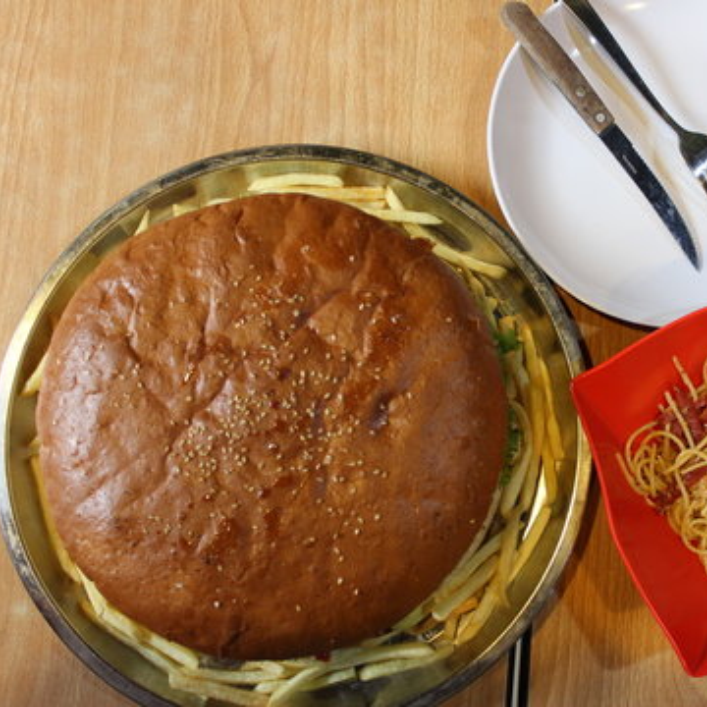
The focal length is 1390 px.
Hey, how wide's the golden brown bun top? Approx. 28.0 cm.
